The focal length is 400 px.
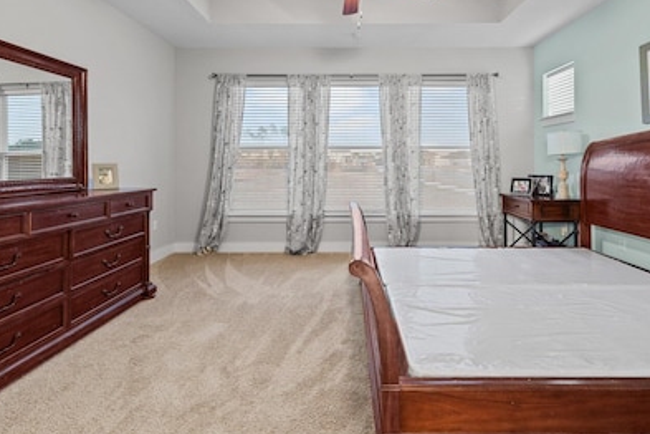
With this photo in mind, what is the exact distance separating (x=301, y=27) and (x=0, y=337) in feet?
11.6

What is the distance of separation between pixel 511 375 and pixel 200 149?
4.61 meters

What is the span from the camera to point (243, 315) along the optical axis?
3182 mm

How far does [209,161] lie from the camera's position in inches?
204

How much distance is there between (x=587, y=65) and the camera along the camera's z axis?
356 centimetres

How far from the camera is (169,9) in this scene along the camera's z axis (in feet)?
12.2

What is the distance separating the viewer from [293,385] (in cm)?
220

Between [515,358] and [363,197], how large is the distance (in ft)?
12.2

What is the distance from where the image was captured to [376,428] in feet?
5.37

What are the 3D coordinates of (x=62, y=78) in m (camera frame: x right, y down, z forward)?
(-2.02, -1.09, 3.10)

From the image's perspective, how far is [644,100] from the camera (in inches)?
112

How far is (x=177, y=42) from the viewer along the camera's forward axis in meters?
4.77

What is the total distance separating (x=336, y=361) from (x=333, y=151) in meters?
3.17

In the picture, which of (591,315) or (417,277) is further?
(417,277)

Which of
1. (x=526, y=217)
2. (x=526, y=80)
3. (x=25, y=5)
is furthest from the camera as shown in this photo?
(x=526, y=80)

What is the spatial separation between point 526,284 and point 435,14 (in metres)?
3.03

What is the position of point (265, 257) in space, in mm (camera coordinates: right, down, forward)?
(-706, 462, 5006)

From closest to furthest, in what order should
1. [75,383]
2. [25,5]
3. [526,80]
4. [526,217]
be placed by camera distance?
[75,383], [25,5], [526,217], [526,80]

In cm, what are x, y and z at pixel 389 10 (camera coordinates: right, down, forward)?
(70, -221, 398)

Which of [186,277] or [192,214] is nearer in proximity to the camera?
[186,277]

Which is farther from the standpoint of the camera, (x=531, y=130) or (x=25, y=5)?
(x=531, y=130)

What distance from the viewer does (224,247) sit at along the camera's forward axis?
5291 mm

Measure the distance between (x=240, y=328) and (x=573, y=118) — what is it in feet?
12.3
